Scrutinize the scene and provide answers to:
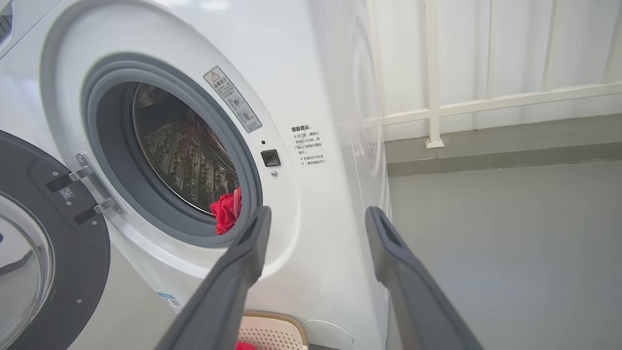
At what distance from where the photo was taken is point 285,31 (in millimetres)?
202

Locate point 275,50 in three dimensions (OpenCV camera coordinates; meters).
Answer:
(-0.032, -0.112, 0.213)

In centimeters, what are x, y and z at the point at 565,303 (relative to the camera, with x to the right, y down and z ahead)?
(50.9, 25.7, 44.6)

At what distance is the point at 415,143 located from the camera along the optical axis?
1.009m

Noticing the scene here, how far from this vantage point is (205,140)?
2.219 feet

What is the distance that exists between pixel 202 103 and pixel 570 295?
760 millimetres

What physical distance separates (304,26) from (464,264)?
2.143 feet

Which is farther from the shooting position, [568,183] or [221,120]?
[568,183]

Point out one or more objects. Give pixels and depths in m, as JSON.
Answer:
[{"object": "white railing", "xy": [486, 102], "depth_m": 0.839}]

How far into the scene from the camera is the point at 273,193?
1.057 feet

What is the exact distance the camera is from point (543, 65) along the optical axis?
77.6 cm

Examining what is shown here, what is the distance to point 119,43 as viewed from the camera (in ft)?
0.901

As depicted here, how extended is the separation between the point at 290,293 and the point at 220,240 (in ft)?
0.495

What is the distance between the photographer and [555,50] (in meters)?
0.740

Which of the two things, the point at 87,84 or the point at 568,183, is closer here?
the point at 87,84

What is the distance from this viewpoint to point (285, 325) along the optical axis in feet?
1.404

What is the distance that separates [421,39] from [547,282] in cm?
79.3

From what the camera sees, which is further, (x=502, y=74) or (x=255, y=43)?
(x=502, y=74)
